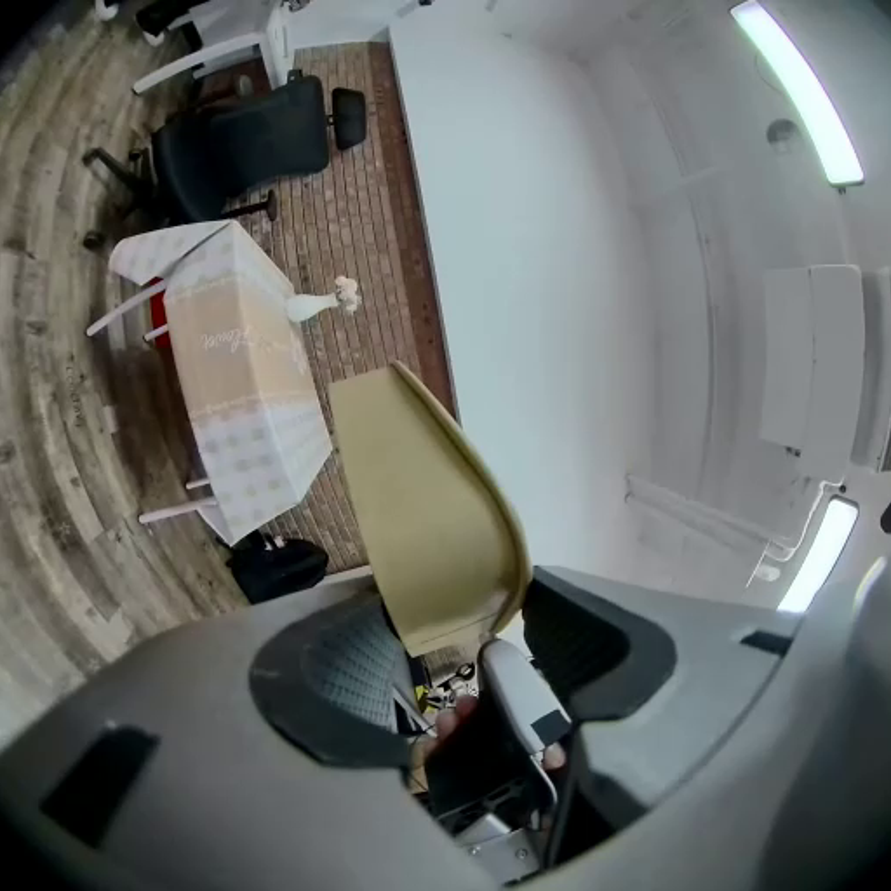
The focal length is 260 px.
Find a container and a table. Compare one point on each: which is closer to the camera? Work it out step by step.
Container: at (423, 514), depth ≈ 8.7 cm
Table: at (239, 375), depth ≈ 55.2 cm
Compare the depths: 8.7 < 55.2
Closer to the camera: container
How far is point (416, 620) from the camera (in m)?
0.08
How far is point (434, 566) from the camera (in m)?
0.08
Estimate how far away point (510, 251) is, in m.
1.26
